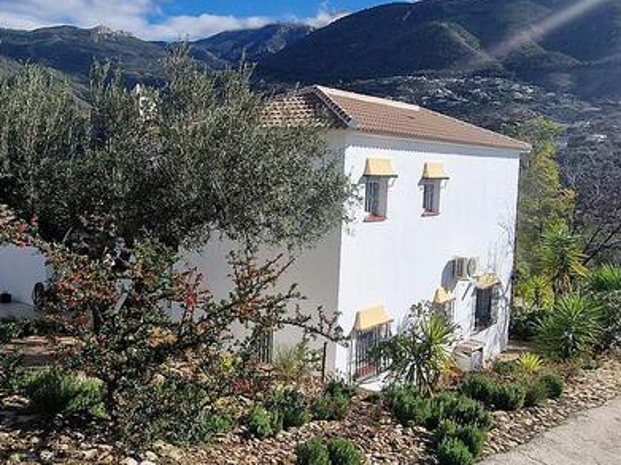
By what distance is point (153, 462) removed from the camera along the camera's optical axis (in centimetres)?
659

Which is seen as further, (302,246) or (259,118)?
(302,246)

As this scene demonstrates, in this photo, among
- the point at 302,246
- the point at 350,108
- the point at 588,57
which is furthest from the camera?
the point at 588,57

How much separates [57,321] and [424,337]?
831cm

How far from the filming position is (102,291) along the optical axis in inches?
260

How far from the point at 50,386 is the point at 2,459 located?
49.3 inches

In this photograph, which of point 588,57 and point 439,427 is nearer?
point 439,427

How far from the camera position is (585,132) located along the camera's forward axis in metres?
54.4

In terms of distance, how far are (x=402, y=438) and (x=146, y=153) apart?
19.6 feet

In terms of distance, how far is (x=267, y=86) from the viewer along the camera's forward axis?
12395mm

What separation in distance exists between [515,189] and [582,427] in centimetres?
1181

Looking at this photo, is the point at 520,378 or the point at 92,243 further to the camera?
the point at 520,378

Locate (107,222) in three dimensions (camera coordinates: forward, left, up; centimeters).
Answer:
(941, 334, 16)

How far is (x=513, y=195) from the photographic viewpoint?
70.3 feet

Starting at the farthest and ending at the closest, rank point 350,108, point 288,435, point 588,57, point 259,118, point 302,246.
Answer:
1. point 588,57
2. point 350,108
3. point 302,246
4. point 259,118
5. point 288,435

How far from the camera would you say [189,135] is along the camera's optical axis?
9517 millimetres

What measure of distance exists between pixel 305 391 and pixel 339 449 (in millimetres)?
3487

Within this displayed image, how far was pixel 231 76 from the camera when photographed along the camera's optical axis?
415 inches

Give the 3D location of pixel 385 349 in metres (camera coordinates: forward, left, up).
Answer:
(13.05, -1.51, -2.48)

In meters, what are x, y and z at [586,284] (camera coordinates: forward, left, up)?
(22.55, -9.60, -1.82)

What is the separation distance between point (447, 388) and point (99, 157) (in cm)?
845

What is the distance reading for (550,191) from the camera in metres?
28.7

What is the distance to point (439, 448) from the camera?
27.9 feet
